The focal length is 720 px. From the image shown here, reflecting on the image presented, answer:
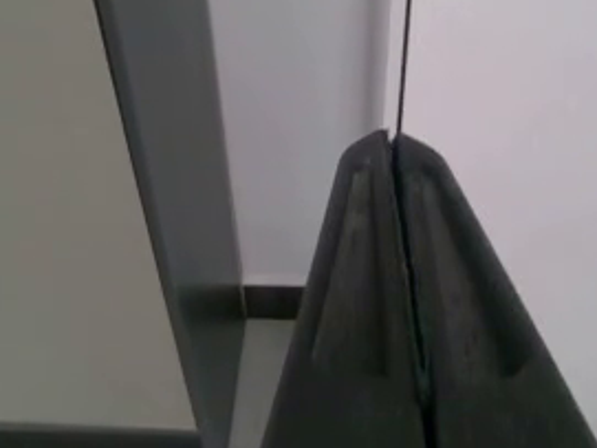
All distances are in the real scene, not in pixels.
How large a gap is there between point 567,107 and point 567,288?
6.81 inches

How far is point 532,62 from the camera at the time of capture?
412 millimetres

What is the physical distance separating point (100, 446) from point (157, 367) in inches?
9.94

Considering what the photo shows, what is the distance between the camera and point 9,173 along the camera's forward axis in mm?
499

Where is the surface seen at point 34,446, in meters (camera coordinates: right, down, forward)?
(-0.301, 0.253, 0.852)

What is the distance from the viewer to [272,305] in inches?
38.92

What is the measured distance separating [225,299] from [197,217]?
0.19 m

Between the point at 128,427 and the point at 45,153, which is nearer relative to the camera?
the point at 45,153

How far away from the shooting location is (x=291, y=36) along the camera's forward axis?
0.70 meters

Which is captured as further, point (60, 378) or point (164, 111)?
point (60, 378)

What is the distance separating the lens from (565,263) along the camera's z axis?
53.2 cm

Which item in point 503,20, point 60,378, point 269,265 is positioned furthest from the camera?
point 269,265

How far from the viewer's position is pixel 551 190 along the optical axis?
481 millimetres

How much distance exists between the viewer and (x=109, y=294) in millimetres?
584

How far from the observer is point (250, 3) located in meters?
0.68

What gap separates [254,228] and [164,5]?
415 mm

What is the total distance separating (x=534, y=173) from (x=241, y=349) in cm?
56.7

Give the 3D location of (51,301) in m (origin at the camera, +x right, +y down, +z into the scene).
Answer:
(-0.198, 0.062, 0.596)

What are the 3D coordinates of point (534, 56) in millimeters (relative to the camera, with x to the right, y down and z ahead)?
(136, -97, 409)

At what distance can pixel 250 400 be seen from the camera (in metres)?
0.92

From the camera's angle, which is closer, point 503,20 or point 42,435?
point 503,20

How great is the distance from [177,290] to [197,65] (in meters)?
0.20

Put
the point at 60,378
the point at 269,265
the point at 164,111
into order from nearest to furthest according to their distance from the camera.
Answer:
the point at 164,111
the point at 60,378
the point at 269,265
